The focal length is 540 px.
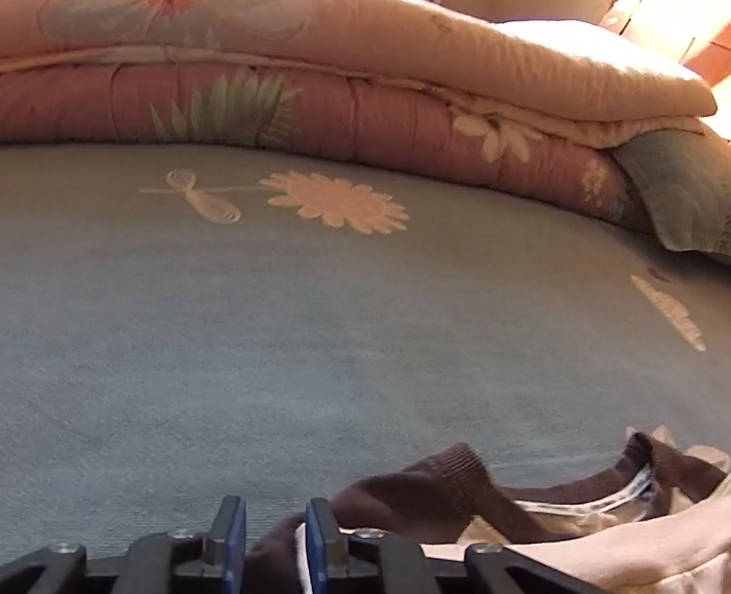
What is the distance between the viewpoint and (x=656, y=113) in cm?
77.0

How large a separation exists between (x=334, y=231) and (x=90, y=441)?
29.5 centimetres

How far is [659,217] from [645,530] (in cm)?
59.7

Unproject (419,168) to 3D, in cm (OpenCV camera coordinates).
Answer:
(7.2, -16.6, 68.3)

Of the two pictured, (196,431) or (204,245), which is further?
(204,245)

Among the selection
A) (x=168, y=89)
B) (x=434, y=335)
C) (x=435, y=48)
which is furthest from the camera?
(x=435, y=48)

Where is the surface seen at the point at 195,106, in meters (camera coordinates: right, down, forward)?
(-0.186, -0.226, 0.575)

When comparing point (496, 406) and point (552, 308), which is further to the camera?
point (552, 308)

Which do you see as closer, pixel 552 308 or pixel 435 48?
pixel 552 308

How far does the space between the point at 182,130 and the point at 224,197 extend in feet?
0.544

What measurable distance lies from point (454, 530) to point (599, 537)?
7.9cm

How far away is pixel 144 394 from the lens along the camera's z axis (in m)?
0.253

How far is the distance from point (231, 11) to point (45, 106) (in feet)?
0.780

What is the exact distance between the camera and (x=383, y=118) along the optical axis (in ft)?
2.117

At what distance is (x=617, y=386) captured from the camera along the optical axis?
38.5 cm

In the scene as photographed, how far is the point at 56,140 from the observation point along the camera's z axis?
540 millimetres

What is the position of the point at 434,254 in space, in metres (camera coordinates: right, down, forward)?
(0.063, -0.040, 0.488)

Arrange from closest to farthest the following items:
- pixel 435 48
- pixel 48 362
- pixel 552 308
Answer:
pixel 48 362, pixel 552 308, pixel 435 48

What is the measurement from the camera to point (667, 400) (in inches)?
15.42

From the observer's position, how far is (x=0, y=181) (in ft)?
1.409

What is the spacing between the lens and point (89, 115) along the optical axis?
53.5cm

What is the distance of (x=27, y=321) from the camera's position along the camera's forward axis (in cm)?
27.5

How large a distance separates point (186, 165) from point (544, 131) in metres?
0.507
